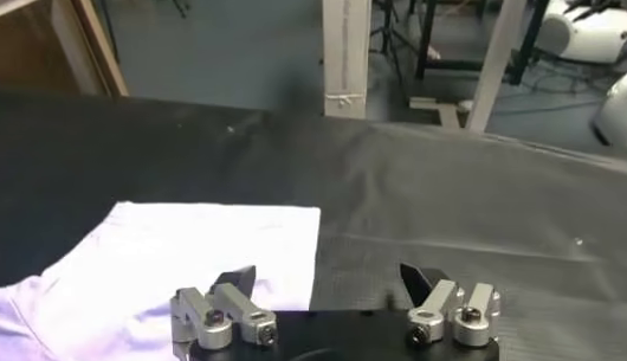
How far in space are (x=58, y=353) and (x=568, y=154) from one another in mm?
390

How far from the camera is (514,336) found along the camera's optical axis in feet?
0.70

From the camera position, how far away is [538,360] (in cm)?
20.5

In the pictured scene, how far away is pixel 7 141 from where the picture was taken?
35.5 cm

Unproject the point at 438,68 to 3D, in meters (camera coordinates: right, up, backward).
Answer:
(0.654, 0.589, -2.041)

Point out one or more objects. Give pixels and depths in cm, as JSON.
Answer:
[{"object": "bare table", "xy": [521, 218], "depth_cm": 27.7}, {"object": "sleeve", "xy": [214, 247], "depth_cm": 25.9}]

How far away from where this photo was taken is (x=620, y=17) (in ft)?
6.78

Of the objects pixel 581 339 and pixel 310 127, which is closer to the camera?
pixel 581 339

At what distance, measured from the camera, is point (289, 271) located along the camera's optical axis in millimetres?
244

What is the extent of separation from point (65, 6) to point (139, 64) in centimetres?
145.7

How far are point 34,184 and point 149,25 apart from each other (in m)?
2.89

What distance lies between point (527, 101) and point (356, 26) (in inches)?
53.68

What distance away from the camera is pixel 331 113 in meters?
1.08

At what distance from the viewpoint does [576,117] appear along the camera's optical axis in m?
1.80

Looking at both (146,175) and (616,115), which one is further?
(616,115)

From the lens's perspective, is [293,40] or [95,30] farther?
[293,40]

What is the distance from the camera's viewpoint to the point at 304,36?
2.58 meters

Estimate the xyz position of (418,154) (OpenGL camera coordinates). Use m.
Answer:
(0.089, 0.022, -0.332)
